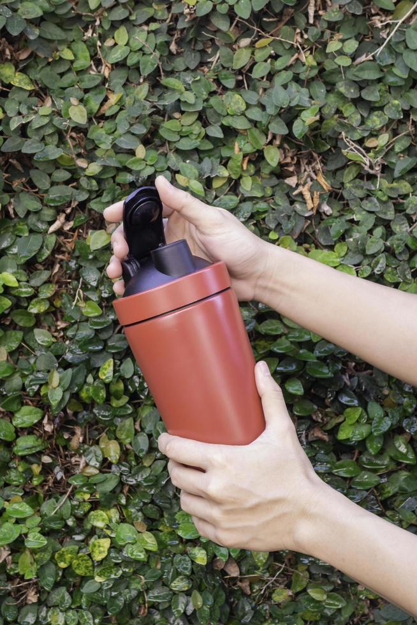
> Give the 3D distance separating the thermos mug seen at (186,331) and the black bottle lid seen at (152,245). Round it.
Around 11 centimeters, point to point.
> I'd like to know the distance between the black flip-top cap seen at (143,222) and point (250,149). Round it.
18 centimeters or so.
> Let me know the depth of the black flip-top cap. Round it.
It's 72 centimeters away.
> Could you tell me how far apart point (30,47) and point (358,35) really are? Round it.
Best guess: 33 centimeters.
> Which is nearer in depth, the black bottle lid or point (358,35)?
Should be the black bottle lid.
